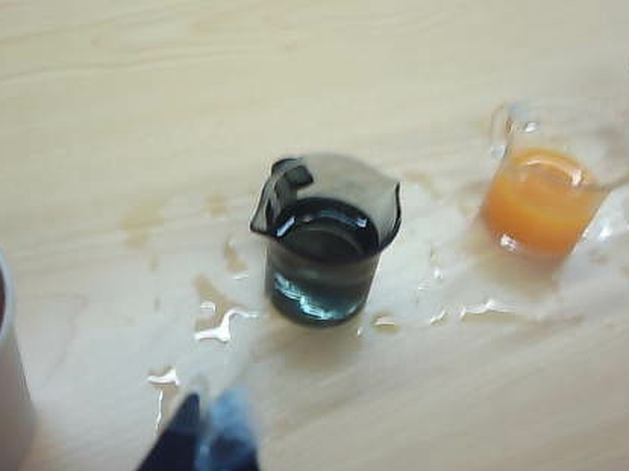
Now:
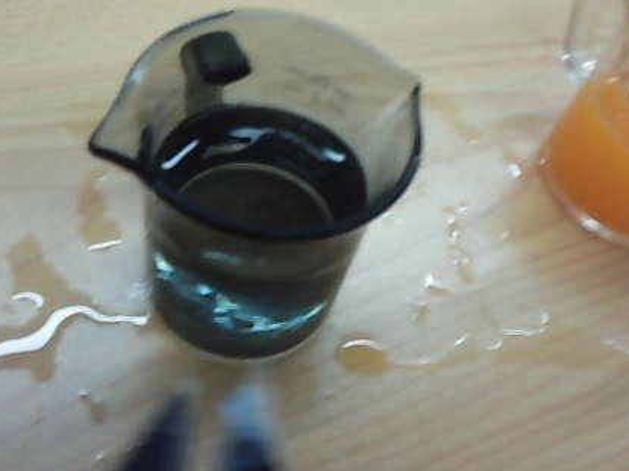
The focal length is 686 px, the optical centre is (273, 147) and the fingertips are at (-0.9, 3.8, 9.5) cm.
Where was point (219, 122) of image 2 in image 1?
[301, 209]
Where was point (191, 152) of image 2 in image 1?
[288, 224]
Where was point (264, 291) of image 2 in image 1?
[332, 290]
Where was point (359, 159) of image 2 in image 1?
[373, 222]
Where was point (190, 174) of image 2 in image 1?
[287, 234]
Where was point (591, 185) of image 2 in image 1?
[508, 223]
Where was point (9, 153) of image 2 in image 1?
[180, 229]
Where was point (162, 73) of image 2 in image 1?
[275, 187]
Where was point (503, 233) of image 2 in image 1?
[461, 254]
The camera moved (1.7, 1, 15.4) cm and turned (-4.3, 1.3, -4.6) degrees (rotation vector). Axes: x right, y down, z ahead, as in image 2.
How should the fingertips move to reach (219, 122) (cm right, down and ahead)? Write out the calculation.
Match in image 1: (301, 209)
Lens distortion: small
With the camera's turn undone = (301, 209) rotated by (4.3, -1.3, 4.6) degrees = (282, 159)
Parallax in x = 282 - 219 = 63 px
Pixels from centre = 282 - 273 = 9 px
Depth = (focal length × move right - pixels from centre × move ahead) / parallax = (686 × 1.7 - 9 × 15.4) / 63 = (1166.2 - 138.6) / 63 = 1027.6 / 63 = 16.3 cm
Right of the camera = (x - centre x) × depth / focal length = (219 - 273) × 16.3 / 686 = -1.3 cm
Down from the camera = (y - centre y) × depth / focal length = (122 - 147) × 16.3 / 686 = -0.6 cm
From the fingertips = (right, down, depth) - fingertips = (-1.3, -0.6, 16.3) - (-0.9, 3.8, 9.5) = (-0.4, -4.4, 6.8) cm
Would the fingertips close on that exact spot? no
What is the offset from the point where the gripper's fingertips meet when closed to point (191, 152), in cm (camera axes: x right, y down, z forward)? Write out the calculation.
Match in image 1: (288, 224)
Lens distortion: small
With the camera's turn undone = (288, 224) rotated by (4.3, -1.3, 4.6) degrees = (268, 173)
Parallax in x = 268 - 191 = 77 px
Pixels from centre = 268 - 273 = -5 px
Depth = (focal length × move right - pixels from centre × move ahead) / parallax = (686 × 1.7 - (-5) × 15.4) / 77 = (1166.2 - (-77)) / 77 = 1243.2 / 77 = 16.1 cm
Right of the camera = (x - centre x) × depth / focal length = (191 - 273) × 16.1 / 686 = -1.9 cm
Down from the camera = (y - centre y) × depth / focal length = (152 - 147) × 16.1 / 686 = 0.1 cm
From the fingertips = (right, down, depth) - fingertips = (-1.9, 0.1, 16.1) - (-0.9, 3.8, 9.5) = (-1.0, -3.7, 6.6) cm
Would the fingertips close on that exact spot? no
